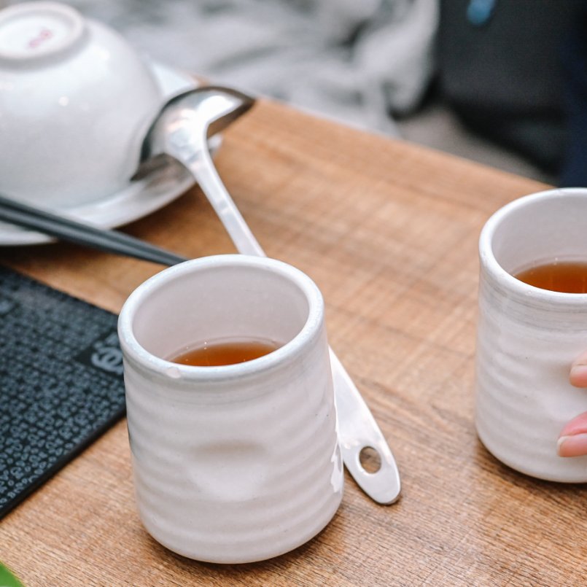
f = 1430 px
Could you estimate how far the cup lip located at x=221, y=370 is from the camera, in centimeters?
Answer:
Roughly 47.4 cm
Report the depth value at the spoon handle located at x=343, y=383. Answer in centimeters.
Answer:
Roughly 58.0 cm
What's the z-distance of the white ceramic cup located at x=235, y=413 from the camera, in centimeters?
Answer:
Roughly 48.4 cm
How far does the camera sit from the metal spoon located at x=195, y=156, in centimeters?
Answer:
Roughly 68.4 cm
